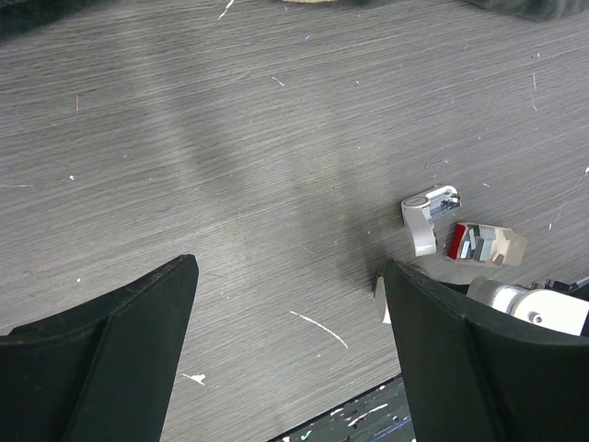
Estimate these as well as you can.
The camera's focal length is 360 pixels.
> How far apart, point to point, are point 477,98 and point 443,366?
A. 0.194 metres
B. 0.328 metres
B. 0.328 metres
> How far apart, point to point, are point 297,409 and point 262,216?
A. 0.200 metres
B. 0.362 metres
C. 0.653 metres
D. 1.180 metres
A. 0.200 metres
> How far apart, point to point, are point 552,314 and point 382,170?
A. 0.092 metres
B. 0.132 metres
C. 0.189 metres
C. 0.189 metres
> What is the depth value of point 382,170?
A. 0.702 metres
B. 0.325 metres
B. 0.325 metres
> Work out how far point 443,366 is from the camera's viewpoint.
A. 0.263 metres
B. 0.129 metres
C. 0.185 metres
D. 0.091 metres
D. 0.091 metres
